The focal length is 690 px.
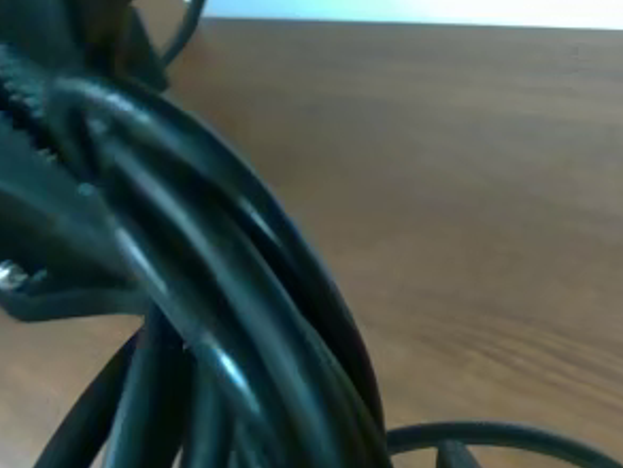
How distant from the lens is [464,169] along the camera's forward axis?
65.2cm

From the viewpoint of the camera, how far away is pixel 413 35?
0.857 meters

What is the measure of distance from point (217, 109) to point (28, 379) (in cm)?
40.7

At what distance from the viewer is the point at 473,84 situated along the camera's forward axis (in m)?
0.737

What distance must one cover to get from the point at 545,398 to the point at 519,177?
22.7 cm

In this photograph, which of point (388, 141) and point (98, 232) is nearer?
point (98, 232)

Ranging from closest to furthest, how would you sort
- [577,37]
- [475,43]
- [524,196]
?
[524,196] → [577,37] → [475,43]

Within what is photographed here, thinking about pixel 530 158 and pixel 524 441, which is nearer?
pixel 524 441

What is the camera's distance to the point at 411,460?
1.541 ft

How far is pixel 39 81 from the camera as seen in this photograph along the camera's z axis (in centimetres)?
15.0

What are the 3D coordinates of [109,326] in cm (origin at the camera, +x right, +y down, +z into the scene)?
(-19.7, 9.1, 70.7)

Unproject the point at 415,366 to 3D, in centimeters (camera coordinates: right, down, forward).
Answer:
(8.0, 10.1, 52.3)

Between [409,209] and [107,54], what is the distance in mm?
504

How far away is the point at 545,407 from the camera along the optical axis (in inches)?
18.01

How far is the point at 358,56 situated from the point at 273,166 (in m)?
0.206

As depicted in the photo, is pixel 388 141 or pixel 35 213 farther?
pixel 388 141

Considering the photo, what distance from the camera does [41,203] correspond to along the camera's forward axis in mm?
133

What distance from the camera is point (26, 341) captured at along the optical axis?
2.448 ft

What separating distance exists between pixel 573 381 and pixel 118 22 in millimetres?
403

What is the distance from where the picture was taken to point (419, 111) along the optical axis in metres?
0.743

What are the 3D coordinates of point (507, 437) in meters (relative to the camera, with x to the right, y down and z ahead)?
(0.132, 0.136, 0.454)

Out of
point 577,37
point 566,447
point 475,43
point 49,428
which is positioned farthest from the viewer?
point 475,43

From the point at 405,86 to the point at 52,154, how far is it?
686mm
